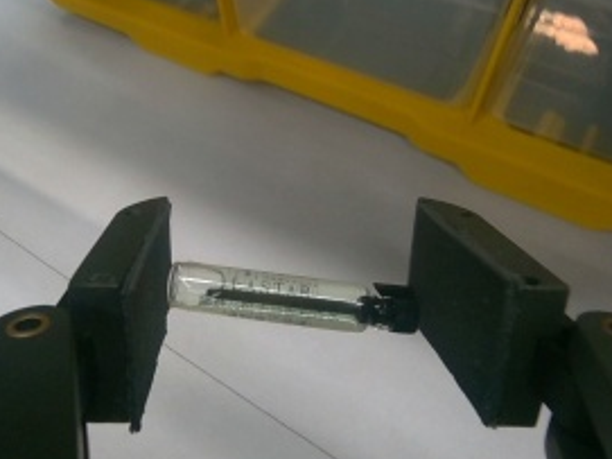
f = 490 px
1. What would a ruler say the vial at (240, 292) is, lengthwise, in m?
Estimated 0.034 m.
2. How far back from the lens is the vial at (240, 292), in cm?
It's roughly 8.5 cm from the lens.
